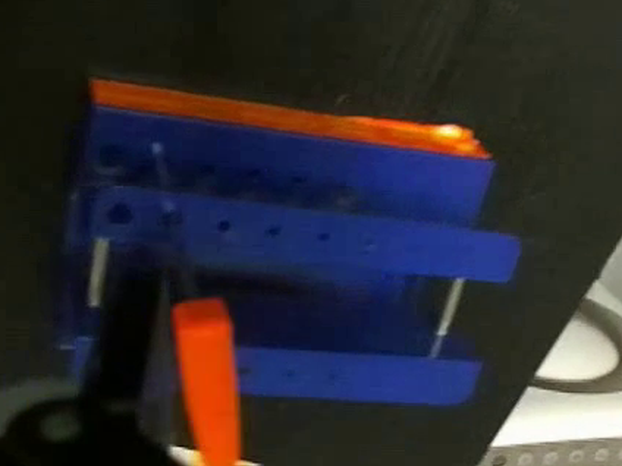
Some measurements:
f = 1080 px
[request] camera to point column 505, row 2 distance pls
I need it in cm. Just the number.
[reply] 49
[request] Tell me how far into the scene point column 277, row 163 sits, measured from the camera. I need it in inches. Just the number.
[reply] 18
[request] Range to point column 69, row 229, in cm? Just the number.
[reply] 47
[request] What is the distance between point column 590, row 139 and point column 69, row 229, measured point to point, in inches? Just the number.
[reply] 10
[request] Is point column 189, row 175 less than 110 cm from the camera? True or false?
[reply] True.
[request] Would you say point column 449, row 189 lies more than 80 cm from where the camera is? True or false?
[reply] False.
